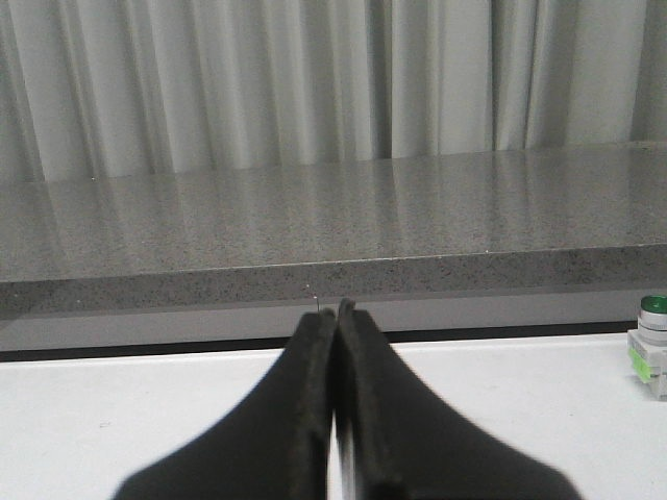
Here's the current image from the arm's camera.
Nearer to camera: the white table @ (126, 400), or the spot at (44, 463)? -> spot at (44, 463)
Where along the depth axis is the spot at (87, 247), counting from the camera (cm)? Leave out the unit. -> 65.0
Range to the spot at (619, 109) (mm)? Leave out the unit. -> 1134
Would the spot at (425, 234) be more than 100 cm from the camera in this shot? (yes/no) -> No.
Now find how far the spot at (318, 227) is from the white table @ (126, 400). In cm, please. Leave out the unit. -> 29.1
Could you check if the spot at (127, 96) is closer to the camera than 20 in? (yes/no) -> No.
